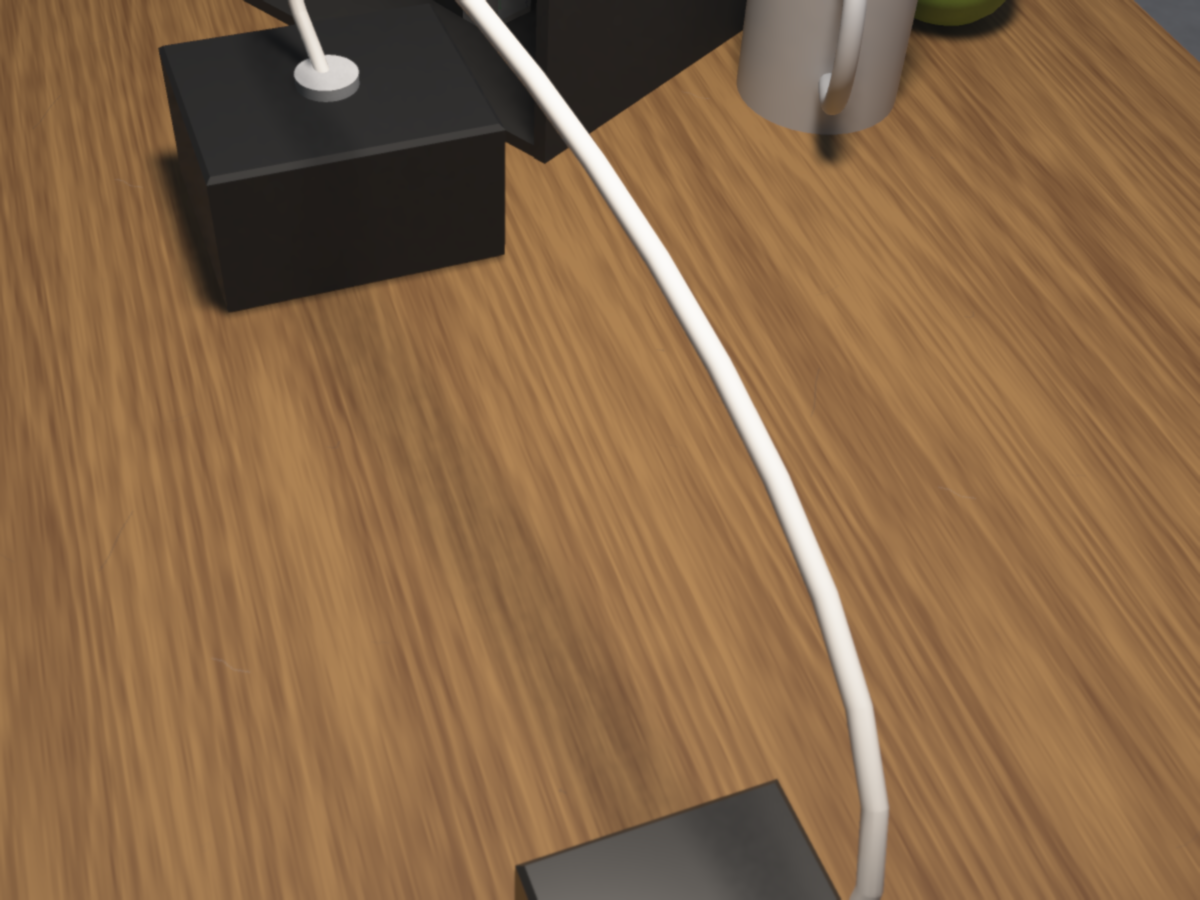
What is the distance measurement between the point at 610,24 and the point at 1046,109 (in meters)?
0.218

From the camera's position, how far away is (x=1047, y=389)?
1.939ft

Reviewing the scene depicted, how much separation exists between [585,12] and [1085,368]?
0.253 metres

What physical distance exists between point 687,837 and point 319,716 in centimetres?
13.4

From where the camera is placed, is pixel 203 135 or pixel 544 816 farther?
pixel 203 135

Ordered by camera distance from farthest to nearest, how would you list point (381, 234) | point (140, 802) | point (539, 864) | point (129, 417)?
point (381, 234) → point (129, 417) → point (140, 802) → point (539, 864)

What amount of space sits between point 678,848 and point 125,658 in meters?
0.196

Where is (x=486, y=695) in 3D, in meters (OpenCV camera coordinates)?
(-0.036, 0.078, 0.482)

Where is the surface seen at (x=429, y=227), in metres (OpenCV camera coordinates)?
(-0.068, -0.088, 0.603)

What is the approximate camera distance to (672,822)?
15.84 inches

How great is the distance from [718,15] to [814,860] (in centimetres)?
46.1

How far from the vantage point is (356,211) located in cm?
58.4

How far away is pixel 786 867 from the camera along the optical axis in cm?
39.5

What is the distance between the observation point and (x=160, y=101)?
694 mm

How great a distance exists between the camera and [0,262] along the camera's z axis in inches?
24.11

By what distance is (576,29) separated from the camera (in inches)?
25.29

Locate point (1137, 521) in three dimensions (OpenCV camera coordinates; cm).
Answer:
(19.3, 2.6, 54.6)

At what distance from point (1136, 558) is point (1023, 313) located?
0.423ft

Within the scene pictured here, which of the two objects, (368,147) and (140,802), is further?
(368,147)

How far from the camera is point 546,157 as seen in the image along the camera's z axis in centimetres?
67.4

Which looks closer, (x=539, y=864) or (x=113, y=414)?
(x=539, y=864)

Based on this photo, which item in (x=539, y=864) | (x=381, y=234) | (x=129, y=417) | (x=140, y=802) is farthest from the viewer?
(x=381, y=234)

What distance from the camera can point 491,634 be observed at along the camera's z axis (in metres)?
0.498
